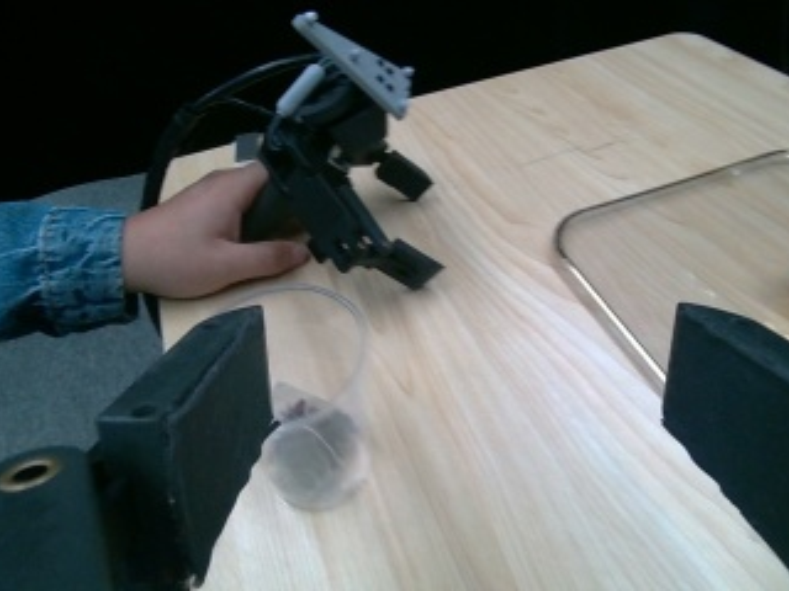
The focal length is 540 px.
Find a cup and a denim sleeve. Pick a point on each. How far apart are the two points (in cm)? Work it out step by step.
Cup: at (314, 459), depth ~ 22.7 cm
Denim sleeve: at (8, 264), depth ~ 29.5 cm
Difference across the image ~ 20.3 cm
Depth difference = 29.5 - 22.7 = 6.8 cm
Straight-line distance = sqrt(difference across the image**2 + depth difference**2) = sqrt(20.3**2 + 6.8**2) = 21.4 cm
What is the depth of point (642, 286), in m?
0.339
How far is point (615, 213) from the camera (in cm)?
39.1
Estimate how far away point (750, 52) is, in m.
1.444
